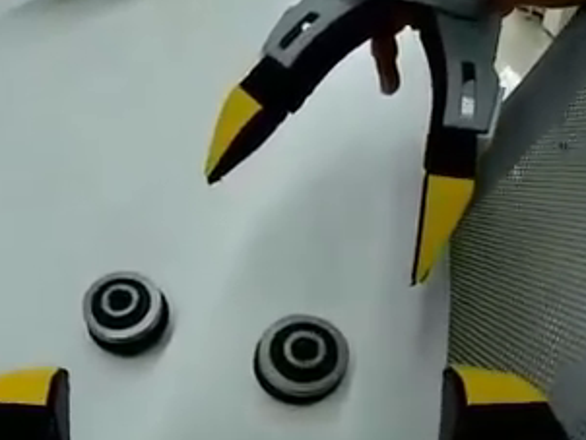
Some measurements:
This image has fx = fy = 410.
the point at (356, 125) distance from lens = 35 centimeters
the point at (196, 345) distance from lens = 20 centimeters
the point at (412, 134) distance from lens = 35 centimeters
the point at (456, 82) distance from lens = 17 centimeters
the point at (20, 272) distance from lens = 21 centimeters
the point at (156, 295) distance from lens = 20 centimeters
